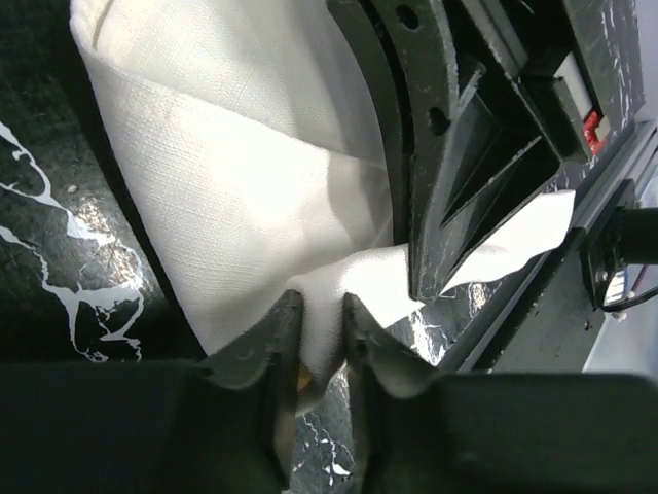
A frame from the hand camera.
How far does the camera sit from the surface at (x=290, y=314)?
about 12 centimeters
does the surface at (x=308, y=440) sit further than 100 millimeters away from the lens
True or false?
true
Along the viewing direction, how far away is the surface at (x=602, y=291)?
about 41 centimeters
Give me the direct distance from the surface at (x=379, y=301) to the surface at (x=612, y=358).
about 45 centimeters
